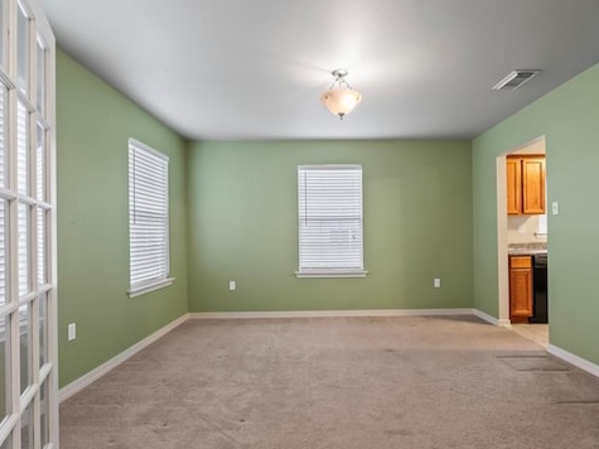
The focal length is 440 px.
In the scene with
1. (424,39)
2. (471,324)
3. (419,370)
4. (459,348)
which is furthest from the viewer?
(471,324)

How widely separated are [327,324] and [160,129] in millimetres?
3102

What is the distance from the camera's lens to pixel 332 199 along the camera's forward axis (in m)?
6.18

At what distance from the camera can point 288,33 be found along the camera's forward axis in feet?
9.69

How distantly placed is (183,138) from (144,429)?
4.24 meters

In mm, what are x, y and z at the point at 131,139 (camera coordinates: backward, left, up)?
(-4490, 1643, 834)

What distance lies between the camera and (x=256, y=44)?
3142 mm

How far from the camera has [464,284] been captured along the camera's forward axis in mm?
6057

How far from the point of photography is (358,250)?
20.2 feet

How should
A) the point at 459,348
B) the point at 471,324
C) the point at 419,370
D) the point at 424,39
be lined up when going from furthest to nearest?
the point at 471,324 > the point at 459,348 > the point at 419,370 > the point at 424,39

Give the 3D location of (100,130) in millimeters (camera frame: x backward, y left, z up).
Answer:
(-3882, 1680, 791)

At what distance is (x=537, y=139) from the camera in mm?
4339

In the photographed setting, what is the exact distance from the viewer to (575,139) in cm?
368

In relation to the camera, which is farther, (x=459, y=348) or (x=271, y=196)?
(x=271, y=196)

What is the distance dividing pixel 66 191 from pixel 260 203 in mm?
3075

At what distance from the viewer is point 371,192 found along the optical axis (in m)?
6.17

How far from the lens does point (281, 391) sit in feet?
10.4

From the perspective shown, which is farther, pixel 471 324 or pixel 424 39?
pixel 471 324

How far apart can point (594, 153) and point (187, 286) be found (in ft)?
16.4

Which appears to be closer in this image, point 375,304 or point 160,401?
point 160,401

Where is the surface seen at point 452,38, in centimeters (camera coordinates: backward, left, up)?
(-300, -105, 128)

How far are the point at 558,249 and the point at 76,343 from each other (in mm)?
4195

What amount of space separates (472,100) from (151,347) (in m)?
4.15
